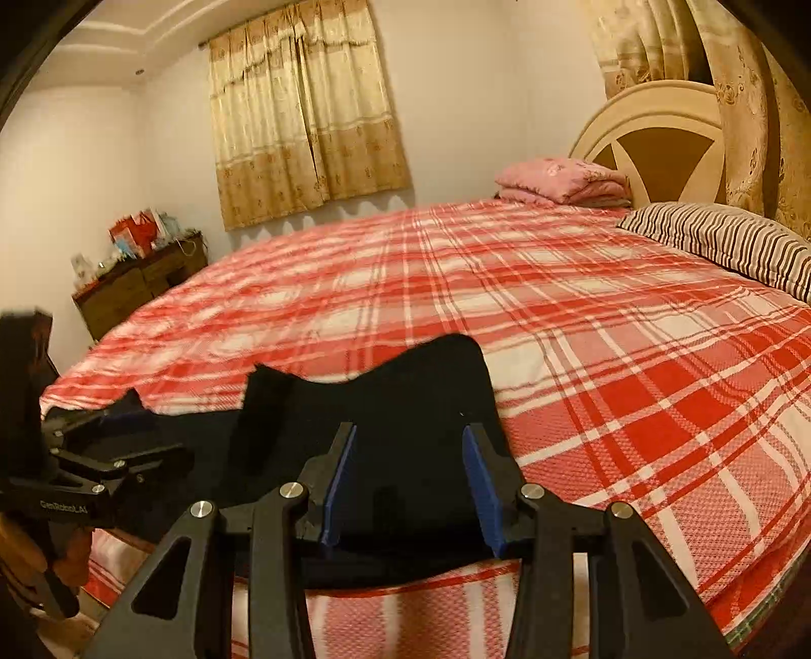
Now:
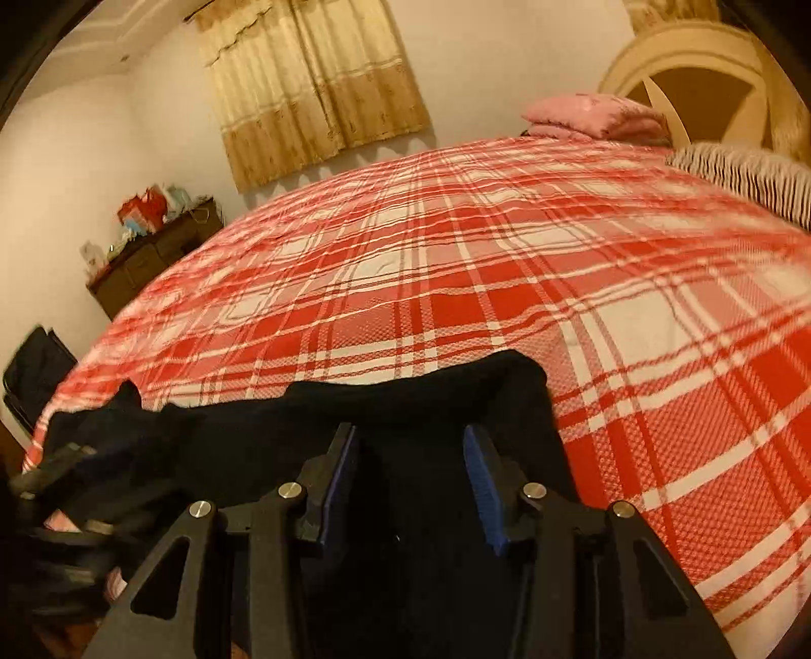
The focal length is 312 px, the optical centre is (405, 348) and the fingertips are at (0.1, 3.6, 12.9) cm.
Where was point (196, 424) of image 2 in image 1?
[198, 421]
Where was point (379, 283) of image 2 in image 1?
[341, 334]
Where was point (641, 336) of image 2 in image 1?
[513, 372]
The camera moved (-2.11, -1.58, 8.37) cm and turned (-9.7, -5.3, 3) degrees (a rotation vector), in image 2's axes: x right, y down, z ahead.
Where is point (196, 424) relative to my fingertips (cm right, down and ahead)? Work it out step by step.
In image 1: (198, 421)
Lens distortion: too large to triangulate
Estimated depth ≈ 16.4 cm
Right of the camera ≈ -13.6 cm
Down from the camera ≈ 4.9 cm
Offset = (right, down, depth) - fingertips = (-13.6, 4.9, 16.4) - (0.1, 3.6, 12.9) = (-13.7, 1.3, 3.5) cm
Between the fingers? no
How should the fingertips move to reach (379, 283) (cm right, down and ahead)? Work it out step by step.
In image 1: (341, 334)
Lens distortion: too large to triangulate
Estimated depth ≈ 25.9 cm
Right of the camera = (x - centre x) × depth / focal length = (379 - 405) × 25.9 / 312 = -2.2 cm
Down from the camera = (y - centre y) × depth / focal length = (283 - 348) × 25.9 / 312 = -5.4 cm
Offset = (right, down, depth) - fingertips = (-2.2, -5.4, 25.9) - (0.1, 3.6, 12.9) = (-2.3, -9.0, 13.0) cm
Between the fingers? no
